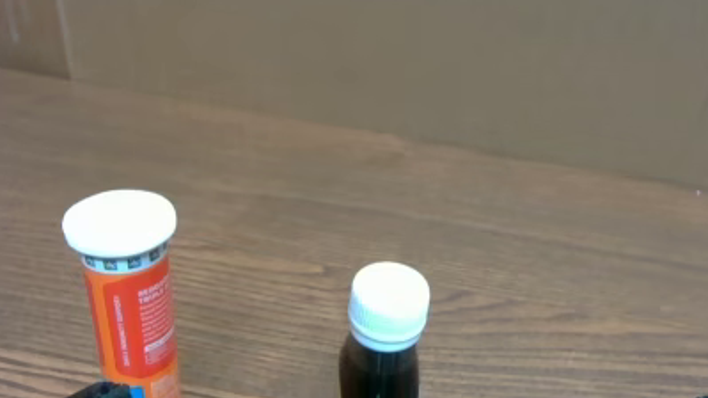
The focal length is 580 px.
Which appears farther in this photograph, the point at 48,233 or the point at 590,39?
the point at 590,39

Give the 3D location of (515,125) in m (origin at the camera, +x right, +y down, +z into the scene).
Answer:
(0.166, -0.075, 0.579)

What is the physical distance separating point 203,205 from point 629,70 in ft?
1.33

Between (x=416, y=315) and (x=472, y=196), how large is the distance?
13.09 inches

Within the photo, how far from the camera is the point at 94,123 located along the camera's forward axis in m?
0.58

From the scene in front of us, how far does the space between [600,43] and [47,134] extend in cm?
51.7

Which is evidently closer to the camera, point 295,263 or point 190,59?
point 295,263

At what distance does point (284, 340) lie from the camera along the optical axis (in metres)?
0.34

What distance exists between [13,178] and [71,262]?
0.13 m

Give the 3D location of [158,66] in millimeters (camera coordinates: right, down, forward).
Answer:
(-205, -140, 637)

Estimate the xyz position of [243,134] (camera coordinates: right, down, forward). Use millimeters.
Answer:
(-108, -64, 589)

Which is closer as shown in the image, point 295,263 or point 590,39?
point 295,263

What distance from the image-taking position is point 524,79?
1.820ft

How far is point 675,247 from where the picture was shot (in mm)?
468

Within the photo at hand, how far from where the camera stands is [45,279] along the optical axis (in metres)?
0.37

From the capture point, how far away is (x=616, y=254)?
45.2 cm

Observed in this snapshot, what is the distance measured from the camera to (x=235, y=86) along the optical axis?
628 mm

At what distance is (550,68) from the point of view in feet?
1.79

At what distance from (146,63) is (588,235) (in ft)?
1.58

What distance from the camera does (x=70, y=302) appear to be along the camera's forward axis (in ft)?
1.17

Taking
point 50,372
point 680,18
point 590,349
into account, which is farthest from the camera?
point 680,18

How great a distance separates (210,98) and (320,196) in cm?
22.1

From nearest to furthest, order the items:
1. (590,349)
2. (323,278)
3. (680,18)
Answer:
(590,349), (323,278), (680,18)
